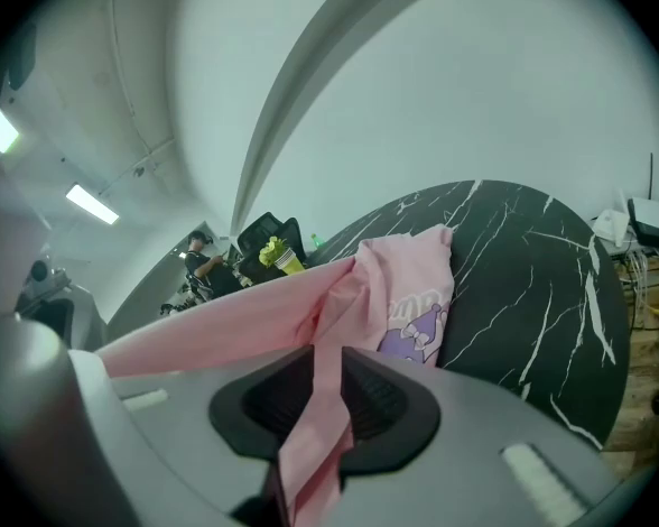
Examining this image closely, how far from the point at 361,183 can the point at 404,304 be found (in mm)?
890

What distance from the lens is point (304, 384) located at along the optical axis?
0.290 ft

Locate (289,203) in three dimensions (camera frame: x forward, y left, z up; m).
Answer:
(1.514, 0.373, 0.563)

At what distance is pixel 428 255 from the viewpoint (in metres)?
0.214

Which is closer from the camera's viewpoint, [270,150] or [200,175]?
[270,150]

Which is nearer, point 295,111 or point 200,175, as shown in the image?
point 295,111

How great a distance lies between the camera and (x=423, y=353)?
136 mm

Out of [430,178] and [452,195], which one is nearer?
[452,195]

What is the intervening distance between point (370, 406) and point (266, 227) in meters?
1.114

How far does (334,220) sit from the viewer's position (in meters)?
1.299

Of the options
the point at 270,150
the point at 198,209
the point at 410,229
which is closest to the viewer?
the point at 410,229

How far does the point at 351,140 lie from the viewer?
755 mm

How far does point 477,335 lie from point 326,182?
3.721 ft

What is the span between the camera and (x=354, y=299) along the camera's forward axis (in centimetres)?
23.5

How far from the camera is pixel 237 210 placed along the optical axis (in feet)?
7.403

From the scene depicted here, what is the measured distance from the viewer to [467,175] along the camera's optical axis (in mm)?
539

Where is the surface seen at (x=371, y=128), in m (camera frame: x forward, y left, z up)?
(0.650, -0.193, 0.628)

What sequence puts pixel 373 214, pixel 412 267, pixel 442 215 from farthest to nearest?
pixel 373 214
pixel 442 215
pixel 412 267

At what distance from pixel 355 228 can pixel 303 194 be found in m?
0.865

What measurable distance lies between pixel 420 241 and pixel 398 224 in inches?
7.60

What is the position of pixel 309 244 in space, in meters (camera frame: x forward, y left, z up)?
(1.735, 0.203, 0.192)

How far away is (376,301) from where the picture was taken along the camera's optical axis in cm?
21.7

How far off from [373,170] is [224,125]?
47.48 inches
